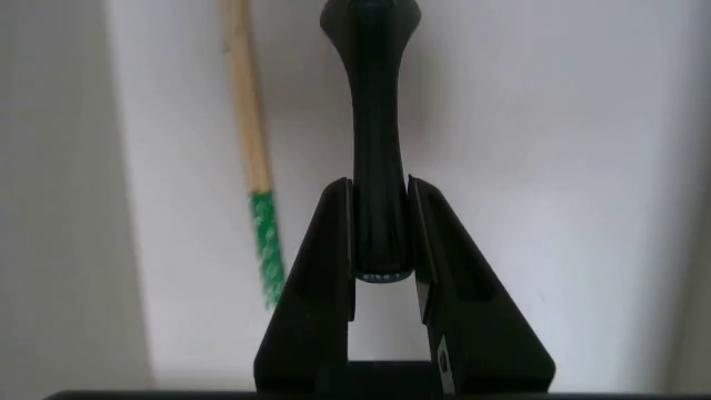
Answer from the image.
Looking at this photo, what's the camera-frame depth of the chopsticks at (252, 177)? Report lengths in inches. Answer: Estimated at 8.8 inches.
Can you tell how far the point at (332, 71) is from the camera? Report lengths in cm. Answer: It's about 20.6 centimeters away.
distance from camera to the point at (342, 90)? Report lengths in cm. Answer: Maybe 20.7 centimeters.
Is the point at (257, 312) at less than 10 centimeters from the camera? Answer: no
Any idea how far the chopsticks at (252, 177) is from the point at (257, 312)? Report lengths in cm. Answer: Looks like 9.6 centimeters.
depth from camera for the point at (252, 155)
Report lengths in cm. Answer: Approximately 21.8 centimeters.
